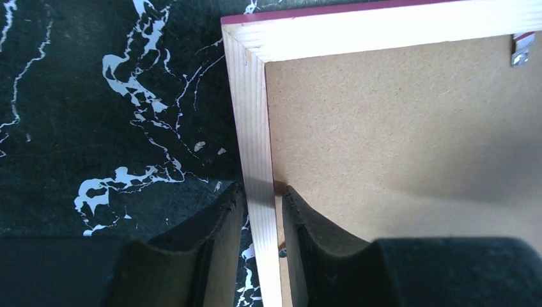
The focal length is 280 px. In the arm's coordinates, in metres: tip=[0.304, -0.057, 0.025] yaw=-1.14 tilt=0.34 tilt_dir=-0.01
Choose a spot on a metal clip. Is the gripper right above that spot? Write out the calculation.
Metal clip: pixel (524, 38)
Where the gripper would land: (261, 188)
Error right in the picture ≈ 0.120 m
Error up in the picture ≈ 0.075 m
Picture right, in the arm's axes = (cos(yaw), sin(yaw)) = (cos(-1.14), sin(-1.14)) = (0.418, -0.909)
Picture up, in the arm's axes = (-sin(yaw), cos(yaw)) = (0.909, 0.418)
Move = error right · picture right + error up · picture up = 0.120 · (0.418, -0.909) + 0.075 · (0.909, 0.418) = (0.118, -0.078) m
New position = tip + move = (0.304, -0.057) + (0.118, -0.078) = (0.422, -0.135) m
Distance to move = √(0.118² + (-0.078)²) = 0.141 m
Lined up (within 0.02 m)? 0.141 ≥ 0.02, so no
